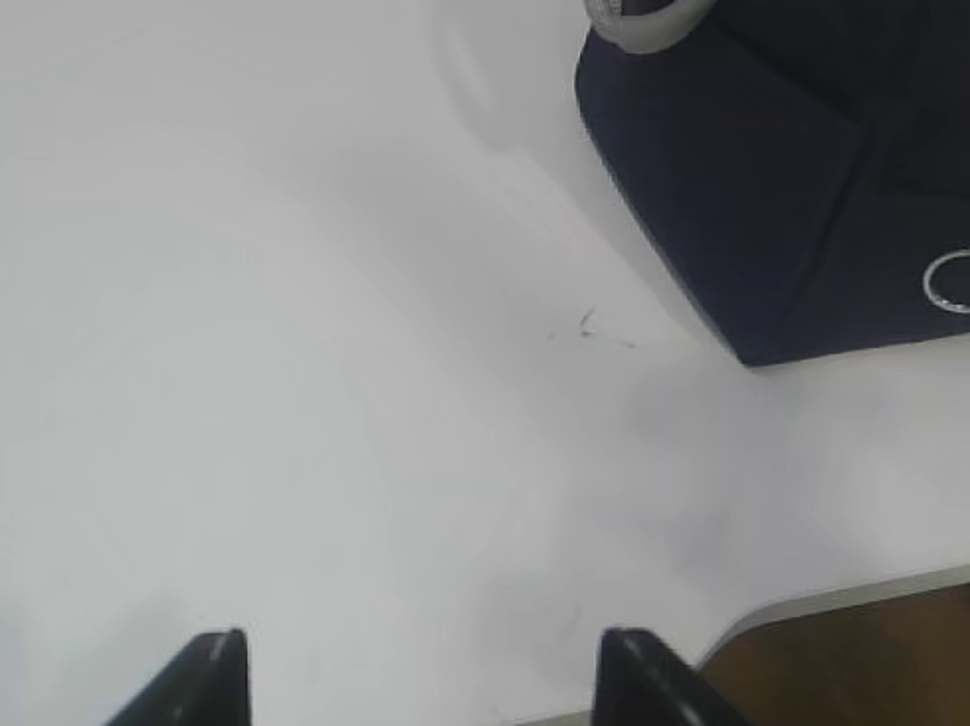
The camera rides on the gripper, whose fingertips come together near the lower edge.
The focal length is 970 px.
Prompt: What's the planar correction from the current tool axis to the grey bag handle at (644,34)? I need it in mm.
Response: Right 96 mm, up 85 mm.

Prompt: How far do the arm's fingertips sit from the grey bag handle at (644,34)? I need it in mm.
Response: ~366 mm.

